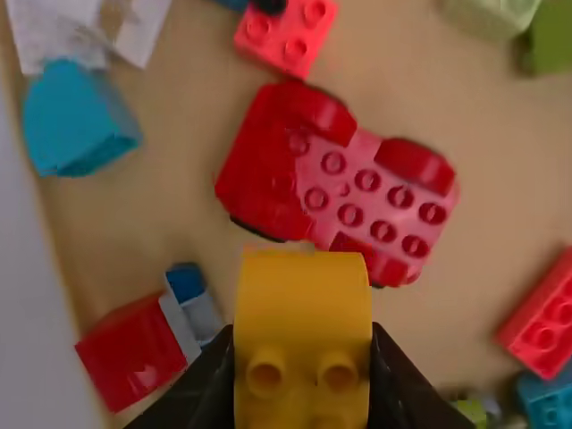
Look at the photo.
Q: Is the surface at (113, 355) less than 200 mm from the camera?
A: yes
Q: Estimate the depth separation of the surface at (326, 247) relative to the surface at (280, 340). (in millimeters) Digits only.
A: 61
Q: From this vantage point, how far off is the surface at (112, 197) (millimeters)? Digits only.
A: 152
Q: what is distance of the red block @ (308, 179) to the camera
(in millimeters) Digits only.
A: 135
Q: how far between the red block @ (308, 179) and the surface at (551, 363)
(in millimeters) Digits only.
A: 153
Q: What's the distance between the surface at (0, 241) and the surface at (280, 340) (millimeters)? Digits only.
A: 145
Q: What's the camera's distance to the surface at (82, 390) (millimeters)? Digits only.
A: 165
